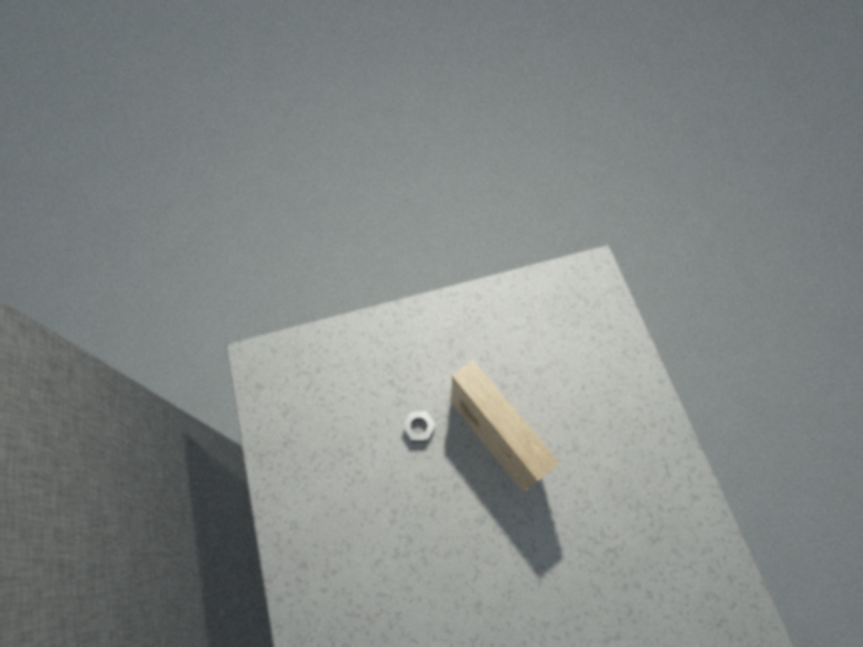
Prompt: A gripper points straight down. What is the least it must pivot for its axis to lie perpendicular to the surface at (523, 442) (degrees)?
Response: 1

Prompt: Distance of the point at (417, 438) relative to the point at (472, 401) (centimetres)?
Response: 12.4

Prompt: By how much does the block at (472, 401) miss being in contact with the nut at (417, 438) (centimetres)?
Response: 3.9

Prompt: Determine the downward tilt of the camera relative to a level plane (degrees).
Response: 67

